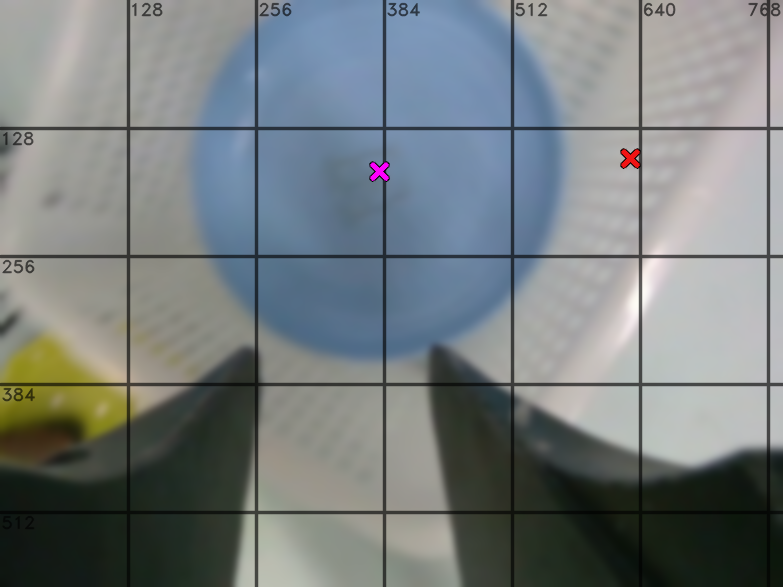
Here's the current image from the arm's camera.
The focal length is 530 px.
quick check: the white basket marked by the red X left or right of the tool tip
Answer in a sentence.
The side of the gripper that the white basket marked by the red X is on is the right.
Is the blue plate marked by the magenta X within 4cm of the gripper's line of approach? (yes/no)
No
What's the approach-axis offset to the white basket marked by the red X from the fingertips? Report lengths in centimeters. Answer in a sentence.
Only counting the approach direction, the white basket marked by the red X is forward of the fingertip plane by 10.9cm.
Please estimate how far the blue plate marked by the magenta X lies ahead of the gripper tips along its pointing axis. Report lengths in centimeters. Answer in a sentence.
In the gripper's forward direction, the gap from the tips to the blue plate marked by the magenta X measures 16.3cm.
